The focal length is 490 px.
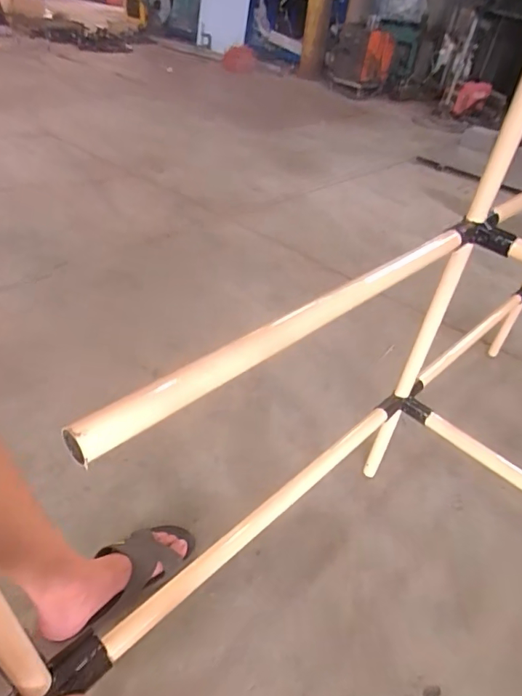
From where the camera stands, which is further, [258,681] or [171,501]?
[171,501]

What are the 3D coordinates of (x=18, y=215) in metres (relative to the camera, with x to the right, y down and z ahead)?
(-0.816, -0.447, 1.651)

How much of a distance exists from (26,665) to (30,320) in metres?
1.06

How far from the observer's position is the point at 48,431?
961 mm

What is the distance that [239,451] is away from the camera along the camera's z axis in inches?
41.90

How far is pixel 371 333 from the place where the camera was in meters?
1.49

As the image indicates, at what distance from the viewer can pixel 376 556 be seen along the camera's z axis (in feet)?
2.98

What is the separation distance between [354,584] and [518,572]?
31.6 centimetres

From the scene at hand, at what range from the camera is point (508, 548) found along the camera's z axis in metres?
0.94

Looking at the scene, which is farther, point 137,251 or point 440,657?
point 137,251

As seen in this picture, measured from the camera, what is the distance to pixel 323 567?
0.85 m

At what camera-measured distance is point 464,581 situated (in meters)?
0.88

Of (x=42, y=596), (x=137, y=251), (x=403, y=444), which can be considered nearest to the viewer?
(x=42, y=596)

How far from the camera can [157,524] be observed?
0.88m

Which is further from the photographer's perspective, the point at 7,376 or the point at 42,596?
the point at 7,376

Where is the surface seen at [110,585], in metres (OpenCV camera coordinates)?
(-0.225, 0.356, 0.733)

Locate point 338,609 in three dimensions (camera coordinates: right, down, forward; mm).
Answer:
(126, 428, 801)

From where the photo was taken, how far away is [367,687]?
2.366 ft

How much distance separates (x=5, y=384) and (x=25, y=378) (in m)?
0.05

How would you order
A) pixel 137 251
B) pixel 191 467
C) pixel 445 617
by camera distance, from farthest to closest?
pixel 137 251
pixel 191 467
pixel 445 617

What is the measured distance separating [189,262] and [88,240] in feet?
1.24

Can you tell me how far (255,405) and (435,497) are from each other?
17.04 inches

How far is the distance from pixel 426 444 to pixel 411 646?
430mm
